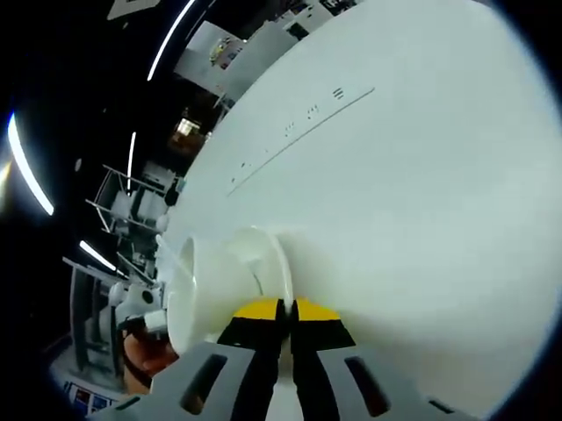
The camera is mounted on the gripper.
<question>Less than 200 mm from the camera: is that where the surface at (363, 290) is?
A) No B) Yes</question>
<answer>B</answer>
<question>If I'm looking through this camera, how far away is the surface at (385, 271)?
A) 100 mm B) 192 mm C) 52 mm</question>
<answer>A</answer>
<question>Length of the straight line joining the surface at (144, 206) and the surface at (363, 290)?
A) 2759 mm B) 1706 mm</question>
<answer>A</answer>
